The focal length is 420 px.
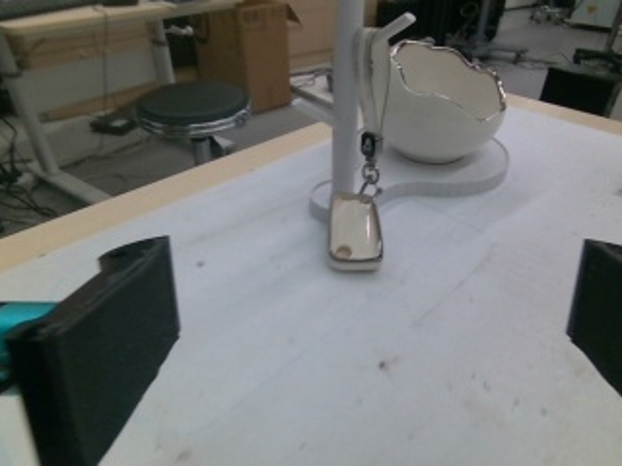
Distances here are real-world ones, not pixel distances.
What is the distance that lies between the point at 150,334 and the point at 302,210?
1.002 ft

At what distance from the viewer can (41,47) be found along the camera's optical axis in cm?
172.3

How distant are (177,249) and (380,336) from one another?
0.566 ft

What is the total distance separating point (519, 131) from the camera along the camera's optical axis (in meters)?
0.530

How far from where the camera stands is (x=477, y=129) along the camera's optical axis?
376 millimetres

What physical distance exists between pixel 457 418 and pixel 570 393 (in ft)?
0.227

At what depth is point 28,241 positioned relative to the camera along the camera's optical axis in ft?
1.220

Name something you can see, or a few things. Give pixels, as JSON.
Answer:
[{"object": "short chain", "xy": [370, 166]}]

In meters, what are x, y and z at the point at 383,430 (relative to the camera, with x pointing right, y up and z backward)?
(0.037, -0.101, -0.214)

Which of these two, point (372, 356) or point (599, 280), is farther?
point (372, 356)

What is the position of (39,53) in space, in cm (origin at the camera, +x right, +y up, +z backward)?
(-108.2, 72.0, -172.7)

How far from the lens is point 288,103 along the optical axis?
95.16 inches

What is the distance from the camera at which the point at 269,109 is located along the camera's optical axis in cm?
234.2

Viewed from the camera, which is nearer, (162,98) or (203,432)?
(203,432)

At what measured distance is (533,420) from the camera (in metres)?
0.216

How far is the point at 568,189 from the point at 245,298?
0.336m

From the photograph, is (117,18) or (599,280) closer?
(599,280)

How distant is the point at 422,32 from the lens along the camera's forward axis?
323.4 centimetres
